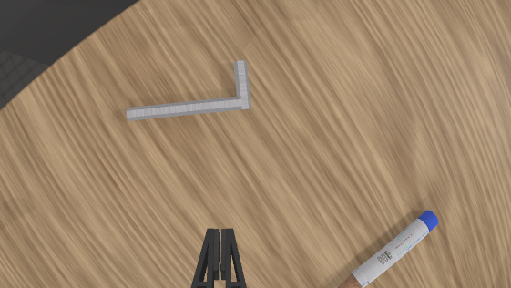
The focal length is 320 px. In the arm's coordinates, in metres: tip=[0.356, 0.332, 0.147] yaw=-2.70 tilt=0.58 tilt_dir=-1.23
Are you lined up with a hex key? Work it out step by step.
Hex key: pixel (199, 105)
Where the gripper would land: (216, 189)
Gap right in the picture ≈ -0.010 m
Gap up in the picture ≈ 0.058 m
Picture right, in the arm's axes = (cos(yaw), sin(yaw)) = (cos(-2.70), sin(-2.70)) = (-0.904, -0.427)
Picture up, in the arm's axes = (-sin(yaw), cos(yaw)) = (0.427, -0.904)
Move = gap right · picture right + gap up · picture up = -0.010 · (-0.904, -0.427) + 0.058 · (0.427, -0.904) = (0.034, -0.048) m
Goal = tip + move = (0.356, 0.332) + (0.034, -0.048) = (0.390, 0.284) m
Distance to move = √(0.034² + (-0.048)²) = 0.059 m
Lined up (within 0.02 m)? 0.059 ≥ 0.02, so no
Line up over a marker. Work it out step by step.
Marker: pixel (384, 257)
Where the gripper would land: (216, 189)
Gap right in the picture ≈ 0.127 m
Gap up in the picture ≈ -0.059 m
Picture right, in the arm's axes = (cos(yaw), sin(yaw)) = (cos(-2.70), sin(-2.70)) = (-0.904, -0.427)
Picture up, in the arm's axes = (-sin(yaw), cos(yaw)) = (0.427, -0.904)
Move = gap right · picture right + gap up · picture up = 0.127 · (-0.904, -0.427) + (-0.059) · (0.427, -0.904) = (-0.140, -0.001) m
Goal = tip + move = (0.356, 0.332) + (-0.140, -0.001) = (0.216, 0.331) m
Distance to move = √((-0.140)² + (-0.001)²) = 0.140 m
Lined up before moving (within 0.02 m)? 0.140 ≥ 0.02, so no
